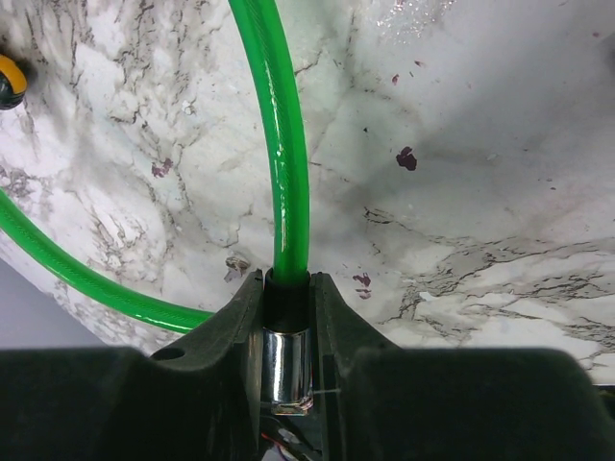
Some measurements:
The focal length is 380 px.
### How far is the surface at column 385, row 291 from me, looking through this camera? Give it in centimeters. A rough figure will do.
20 cm

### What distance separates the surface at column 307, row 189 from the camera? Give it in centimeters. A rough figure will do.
13 cm

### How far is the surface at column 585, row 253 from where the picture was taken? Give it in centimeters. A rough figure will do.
13 cm

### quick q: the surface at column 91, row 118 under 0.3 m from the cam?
yes

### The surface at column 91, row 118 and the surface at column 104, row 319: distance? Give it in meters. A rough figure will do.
0.39 m

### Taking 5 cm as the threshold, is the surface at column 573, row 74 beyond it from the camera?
yes

